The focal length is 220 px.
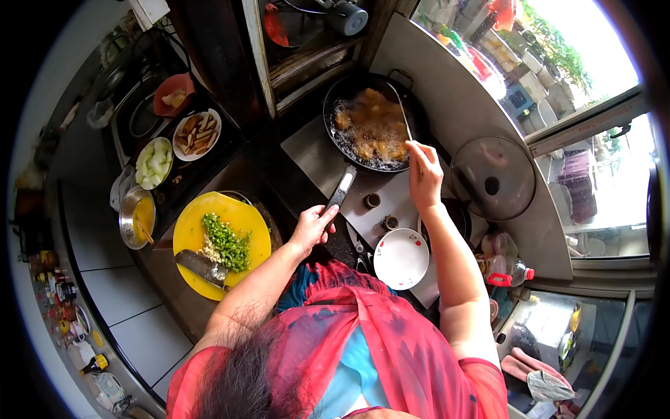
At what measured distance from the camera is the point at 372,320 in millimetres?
261

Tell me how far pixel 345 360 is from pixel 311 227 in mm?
264

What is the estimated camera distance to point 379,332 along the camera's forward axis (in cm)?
23.3

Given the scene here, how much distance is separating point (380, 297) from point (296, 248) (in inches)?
6.93

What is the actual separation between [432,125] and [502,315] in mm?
856

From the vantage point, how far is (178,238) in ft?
1.89

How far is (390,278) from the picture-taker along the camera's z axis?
638 millimetres

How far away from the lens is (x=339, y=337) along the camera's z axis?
22.9 centimetres

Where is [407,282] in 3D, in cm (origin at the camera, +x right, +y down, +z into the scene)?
(22.8, 21.9, 64.0)

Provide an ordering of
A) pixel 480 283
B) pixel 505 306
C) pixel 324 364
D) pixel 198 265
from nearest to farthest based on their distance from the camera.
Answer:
pixel 324 364 < pixel 480 283 < pixel 198 265 < pixel 505 306

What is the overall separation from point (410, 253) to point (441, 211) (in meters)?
0.31

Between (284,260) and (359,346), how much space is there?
0.22m

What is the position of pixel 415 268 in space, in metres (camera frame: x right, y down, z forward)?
(0.258, 0.179, 0.661)

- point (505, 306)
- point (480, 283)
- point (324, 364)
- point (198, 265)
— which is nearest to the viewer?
point (324, 364)

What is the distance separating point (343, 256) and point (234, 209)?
1.231 feet

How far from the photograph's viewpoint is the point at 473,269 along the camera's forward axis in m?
0.32

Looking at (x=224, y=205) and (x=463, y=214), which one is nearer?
(x=224, y=205)

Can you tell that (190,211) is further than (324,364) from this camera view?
Yes

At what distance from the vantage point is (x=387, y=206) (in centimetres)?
69.5

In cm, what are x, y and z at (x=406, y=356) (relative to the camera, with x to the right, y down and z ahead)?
(7.9, 16.0, 19.5)

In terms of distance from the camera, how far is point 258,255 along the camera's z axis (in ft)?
2.08

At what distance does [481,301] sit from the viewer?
0.28 metres

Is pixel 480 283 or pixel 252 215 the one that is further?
pixel 252 215
